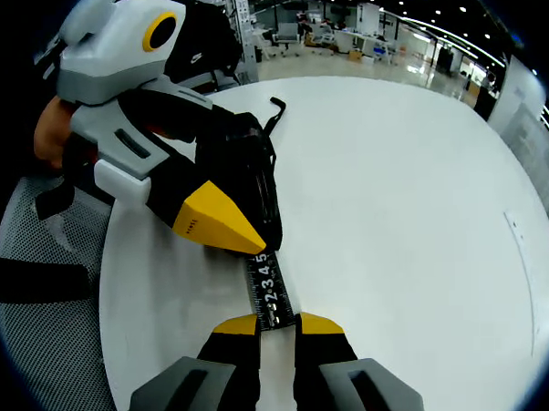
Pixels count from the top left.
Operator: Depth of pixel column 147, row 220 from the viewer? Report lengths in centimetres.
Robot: Approximately 18.6 centimetres.
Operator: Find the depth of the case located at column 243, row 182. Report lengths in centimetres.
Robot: That's 11.7 centimetres.
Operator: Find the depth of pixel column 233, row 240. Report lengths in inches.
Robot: Estimated at 4.2 inches.
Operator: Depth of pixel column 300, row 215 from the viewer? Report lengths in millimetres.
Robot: Looks like 167 millimetres.
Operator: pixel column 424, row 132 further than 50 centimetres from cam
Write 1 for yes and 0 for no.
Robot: 0
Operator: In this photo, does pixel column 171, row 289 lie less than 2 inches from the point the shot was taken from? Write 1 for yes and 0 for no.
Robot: 0
